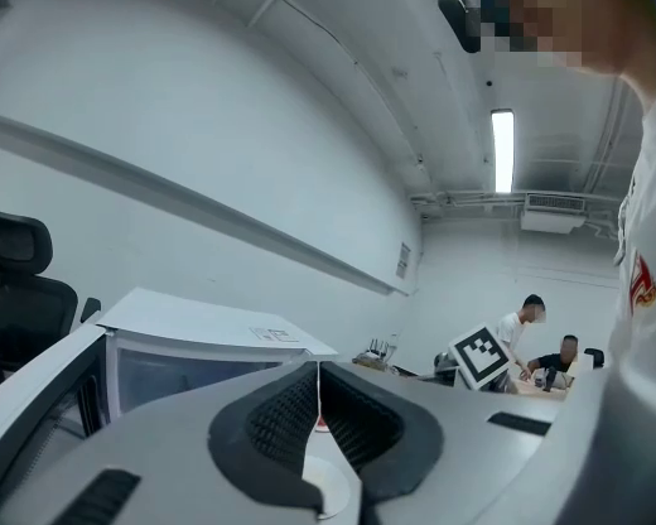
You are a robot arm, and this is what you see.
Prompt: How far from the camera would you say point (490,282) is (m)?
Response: 2.65 meters.

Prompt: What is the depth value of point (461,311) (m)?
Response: 2.81 meters.

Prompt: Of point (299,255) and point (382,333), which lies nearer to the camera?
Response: Point (299,255).

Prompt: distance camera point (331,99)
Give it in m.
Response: 1.65 meters.

